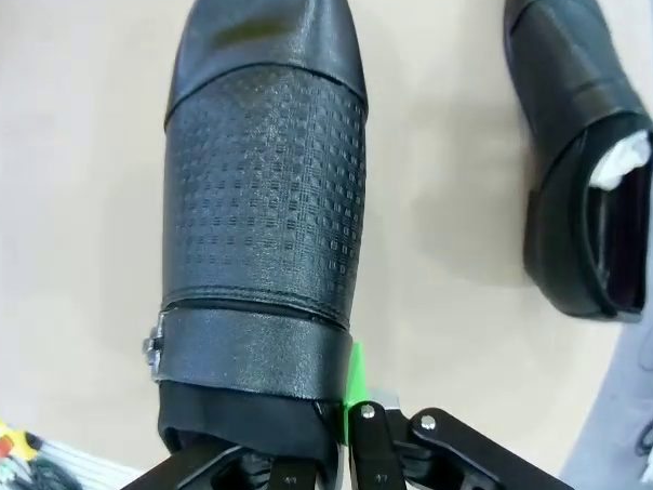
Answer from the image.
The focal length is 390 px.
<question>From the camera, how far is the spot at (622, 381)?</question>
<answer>It's about 1.238 m away.</answer>
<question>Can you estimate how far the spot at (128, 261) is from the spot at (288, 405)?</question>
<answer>Approximately 0.256 m.</answer>
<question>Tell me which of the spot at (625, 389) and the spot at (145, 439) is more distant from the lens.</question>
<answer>The spot at (625, 389).</answer>
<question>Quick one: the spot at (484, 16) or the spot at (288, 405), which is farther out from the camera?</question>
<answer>That's the spot at (484, 16).</answer>
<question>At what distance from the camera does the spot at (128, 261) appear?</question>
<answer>The spot at (128, 261) sits about 0.295 m away.</answer>
